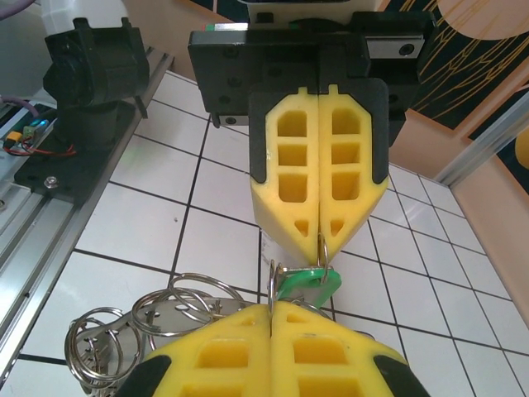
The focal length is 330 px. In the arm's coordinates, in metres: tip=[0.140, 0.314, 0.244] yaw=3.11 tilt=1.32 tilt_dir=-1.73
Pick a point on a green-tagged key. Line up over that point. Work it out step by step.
Green-tagged key: at (312, 283)
Where the gripper would land: below the image
Error right in the image ≈ 0.014 m
Error up in the image ≈ 0.015 m
Image right, in the arm's axes = (cos(yaw), sin(yaw)) = (cos(3.11), sin(3.11)) = (-1.000, 0.032)
Image up, in the arm's axes = (-sin(yaw), cos(yaw)) = (-0.032, -1.000)
Move = error right × image right + error up × image up = 0.014 × (-1.000, 0.032) + 0.015 × (-0.032, -1.000) = (-0.014, -0.015) m
Target = tip + move = (0.140, 0.314) + (-0.014, -0.015) = (0.126, 0.299) m
Length of the move = √((-0.014)² + (-0.015)²) = 0.021 m
Lined up already (within 0.02 m)? 0.021 ≥ 0.02, so no
